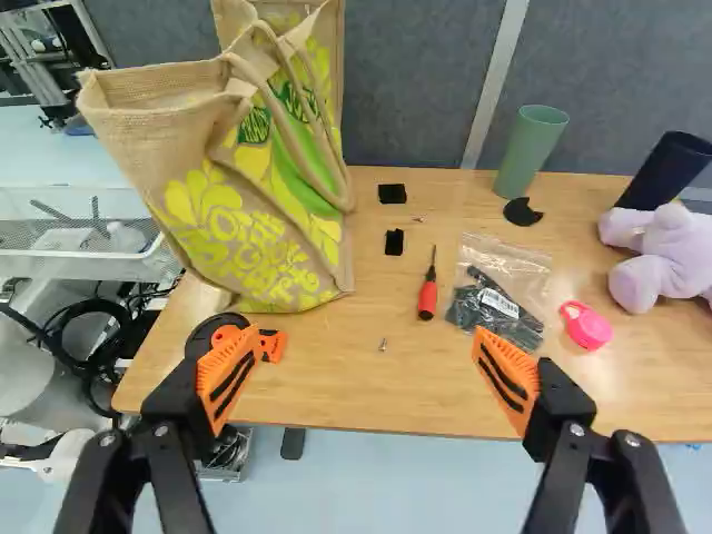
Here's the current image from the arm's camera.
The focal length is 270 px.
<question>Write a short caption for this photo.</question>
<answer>Robot grippers over a cluttered wooden table</answer>
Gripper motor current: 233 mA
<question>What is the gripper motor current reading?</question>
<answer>233 mA</answer>
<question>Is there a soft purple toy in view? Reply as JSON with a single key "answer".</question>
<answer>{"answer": "yes"}</answer>
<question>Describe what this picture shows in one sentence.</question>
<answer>Two orange-tipped gripper parts reach toward a wooden table scattered with assorted objects, with grey partitions behind it.</answer>
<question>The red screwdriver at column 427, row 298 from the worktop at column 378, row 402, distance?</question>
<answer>16 centimetres</answer>
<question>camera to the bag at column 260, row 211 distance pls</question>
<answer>30 centimetres</answer>
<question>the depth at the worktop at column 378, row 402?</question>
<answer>34 centimetres</answer>
